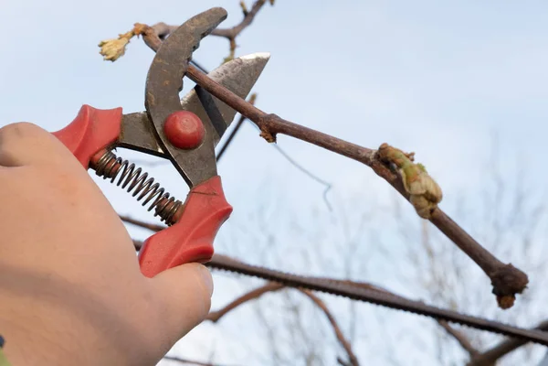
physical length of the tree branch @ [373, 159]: 194 millimetres.
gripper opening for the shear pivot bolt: 19 millimetres.
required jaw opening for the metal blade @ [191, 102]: 26 millimetres.
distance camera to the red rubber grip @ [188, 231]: 510 millimetres.
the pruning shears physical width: 70 millimetres.
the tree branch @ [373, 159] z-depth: 505 millimetres.
